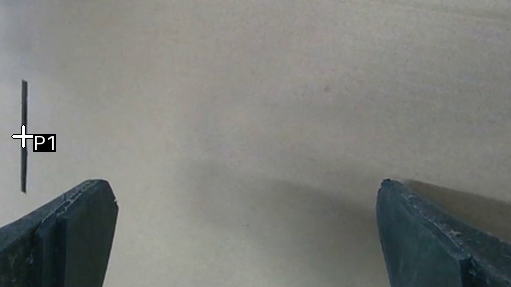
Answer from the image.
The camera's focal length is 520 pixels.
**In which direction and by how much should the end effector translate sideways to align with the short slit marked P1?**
Left 126 millimetres

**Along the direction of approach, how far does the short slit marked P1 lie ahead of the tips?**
98 millimetres

